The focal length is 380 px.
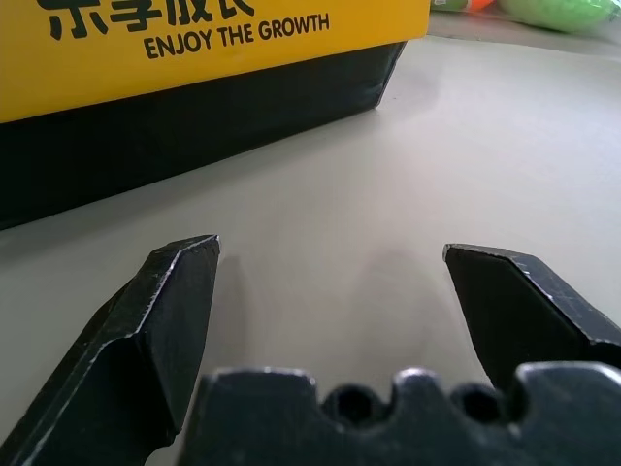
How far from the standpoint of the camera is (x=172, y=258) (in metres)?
0.074

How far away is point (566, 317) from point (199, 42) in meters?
0.114

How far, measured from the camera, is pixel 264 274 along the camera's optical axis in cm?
11.3

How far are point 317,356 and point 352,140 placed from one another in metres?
0.104

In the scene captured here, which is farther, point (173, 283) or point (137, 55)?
point (137, 55)

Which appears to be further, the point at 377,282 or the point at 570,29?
the point at 570,29

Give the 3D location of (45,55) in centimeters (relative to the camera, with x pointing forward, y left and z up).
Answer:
(9.4, 6.5, 4.4)

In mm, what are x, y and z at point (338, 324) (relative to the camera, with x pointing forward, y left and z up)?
(102, -9, -24)

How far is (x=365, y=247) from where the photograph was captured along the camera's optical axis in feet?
0.399

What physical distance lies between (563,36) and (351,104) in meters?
0.234

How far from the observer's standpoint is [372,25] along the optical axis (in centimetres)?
14.6

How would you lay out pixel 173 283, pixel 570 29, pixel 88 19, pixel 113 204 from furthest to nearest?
pixel 570 29, pixel 113 204, pixel 88 19, pixel 173 283

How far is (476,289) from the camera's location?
85 mm

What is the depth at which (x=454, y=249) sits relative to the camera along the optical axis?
0.093 m

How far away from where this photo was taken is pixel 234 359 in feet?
0.310

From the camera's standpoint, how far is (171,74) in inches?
4.44

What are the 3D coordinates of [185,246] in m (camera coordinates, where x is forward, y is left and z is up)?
(0.082, 0.026, -0.003)

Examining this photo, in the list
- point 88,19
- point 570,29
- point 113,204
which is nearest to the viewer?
point 88,19

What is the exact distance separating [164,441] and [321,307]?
0.052m

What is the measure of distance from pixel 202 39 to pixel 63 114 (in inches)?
1.77

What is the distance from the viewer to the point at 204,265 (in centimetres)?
9.0

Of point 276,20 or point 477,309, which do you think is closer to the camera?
point 477,309

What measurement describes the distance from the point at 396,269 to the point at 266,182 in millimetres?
59
